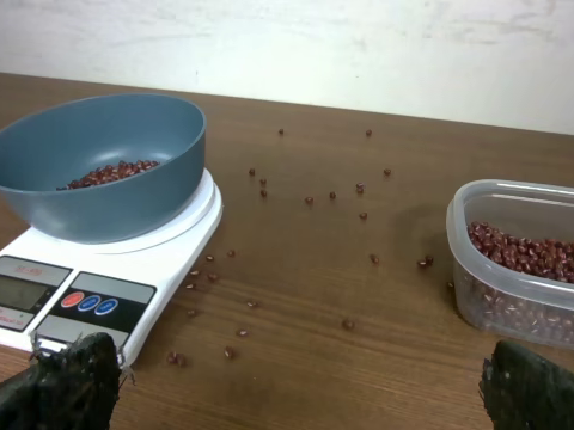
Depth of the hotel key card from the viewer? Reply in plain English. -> There isn't a hotel key card in this view.
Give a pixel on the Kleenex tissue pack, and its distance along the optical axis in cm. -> I don't see the Kleenex tissue pack anywhere in the frame.
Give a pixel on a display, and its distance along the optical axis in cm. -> (10, 290), 30.0 centimeters
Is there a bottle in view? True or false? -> False
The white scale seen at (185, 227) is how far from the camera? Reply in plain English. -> From the viewpoint of this photo, the white scale seen at (185, 227) is 33.2 centimeters away.
